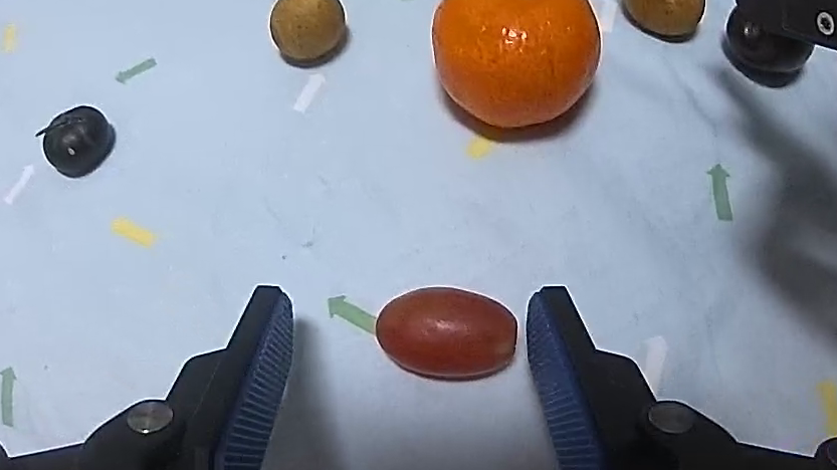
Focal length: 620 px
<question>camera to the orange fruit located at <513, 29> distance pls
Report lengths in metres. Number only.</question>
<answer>0.14</answer>
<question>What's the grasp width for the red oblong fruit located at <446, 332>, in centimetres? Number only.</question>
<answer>2</answer>
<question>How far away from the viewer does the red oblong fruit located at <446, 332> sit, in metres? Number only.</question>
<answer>0.12</answer>
